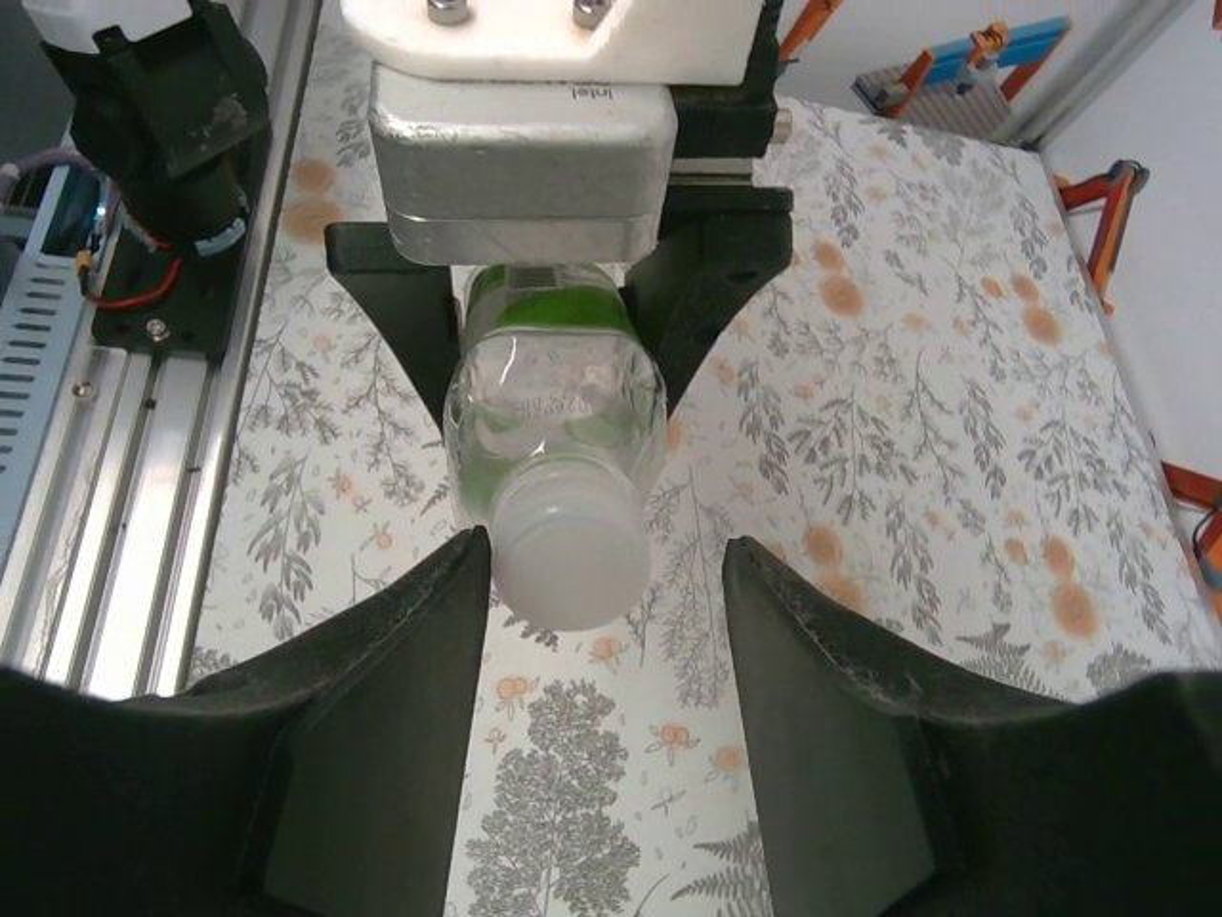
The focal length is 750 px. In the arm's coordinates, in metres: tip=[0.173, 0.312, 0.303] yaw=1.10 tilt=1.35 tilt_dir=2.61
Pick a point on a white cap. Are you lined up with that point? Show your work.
White cap: at (569, 539)
Spot straight below the gripper: (605, 552)
Offset right in the image ≈ -0.008 m
Offset up in the image ≈ 0.000 m
Image right, in the arm's axes = (cos(yaw), sin(yaw)) = (cos(1.10), sin(1.10)) = (0.454, 0.891)
Image up, in the arm's axes = (-sin(yaw), cos(yaw)) = (-0.891, 0.454)
Move = offset right · image right + offset up · image up = -0.008 · (0.454, 0.891) + 0.000 · (-0.891, 0.454) = (-0.004, -0.007) m
Goal = tip + move = (0.173, 0.312) + (-0.004, -0.007) = (0.169, 0.305) m
Distance to move = √((-0.004)² + (-0.007)²) = 0.008 m
Lined up (within 0.02 m)? 0.008 < 0.02, so yes
